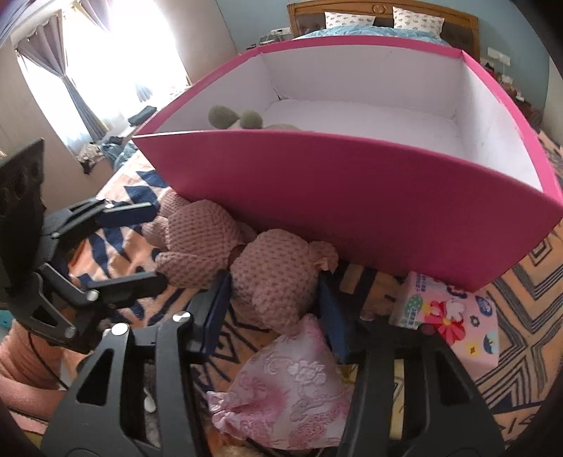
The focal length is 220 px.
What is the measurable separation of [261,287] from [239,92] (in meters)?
0.255

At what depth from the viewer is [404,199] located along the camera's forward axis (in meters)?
0.073

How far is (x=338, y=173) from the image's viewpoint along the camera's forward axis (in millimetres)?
81

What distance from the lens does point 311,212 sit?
114mm

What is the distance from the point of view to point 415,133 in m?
0.195

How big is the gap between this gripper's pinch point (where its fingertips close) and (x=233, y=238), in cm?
3.8

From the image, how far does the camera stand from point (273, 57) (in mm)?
249

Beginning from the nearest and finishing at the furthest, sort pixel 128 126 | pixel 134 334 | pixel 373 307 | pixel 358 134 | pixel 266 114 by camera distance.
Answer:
pixel 134 334
pixel 373 307
pixel 358 134
pixel 266 114
pixel 128 126

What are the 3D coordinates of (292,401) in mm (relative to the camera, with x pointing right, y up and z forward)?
(8, -78, 69)

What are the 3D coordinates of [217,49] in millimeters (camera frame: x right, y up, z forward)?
(-646, 2016, 1888)

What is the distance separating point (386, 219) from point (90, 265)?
35.5cm

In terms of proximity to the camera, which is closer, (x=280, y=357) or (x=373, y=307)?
(x=280, y=357)

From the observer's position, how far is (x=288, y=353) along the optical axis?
87 mm

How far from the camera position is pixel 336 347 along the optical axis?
2.82 inches

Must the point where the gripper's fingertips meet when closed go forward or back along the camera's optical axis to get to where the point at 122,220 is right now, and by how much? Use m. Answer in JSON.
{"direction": "forward", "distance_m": 0.027}

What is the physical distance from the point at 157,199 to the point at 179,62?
233.0cm

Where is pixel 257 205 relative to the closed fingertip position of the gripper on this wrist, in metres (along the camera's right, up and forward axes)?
(-0.011, 0.046, 0.010)

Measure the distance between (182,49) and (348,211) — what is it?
2.567 m

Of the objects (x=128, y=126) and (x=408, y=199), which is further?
(x=128, y=126)

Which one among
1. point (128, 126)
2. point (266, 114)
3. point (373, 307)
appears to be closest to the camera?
point (373, 307)

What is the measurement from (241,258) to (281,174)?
0.166 ft

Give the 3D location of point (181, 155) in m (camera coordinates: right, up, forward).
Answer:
(-0.061, 0.044, 0.132)

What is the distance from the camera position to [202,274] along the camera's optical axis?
0.124 m

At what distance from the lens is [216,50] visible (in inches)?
74.13

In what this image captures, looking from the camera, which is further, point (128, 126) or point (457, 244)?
point (128, 126)

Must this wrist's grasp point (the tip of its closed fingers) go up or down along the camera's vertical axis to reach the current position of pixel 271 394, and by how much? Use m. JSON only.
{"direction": "down", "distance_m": 0.047}

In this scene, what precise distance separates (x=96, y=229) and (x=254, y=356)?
16.2cm
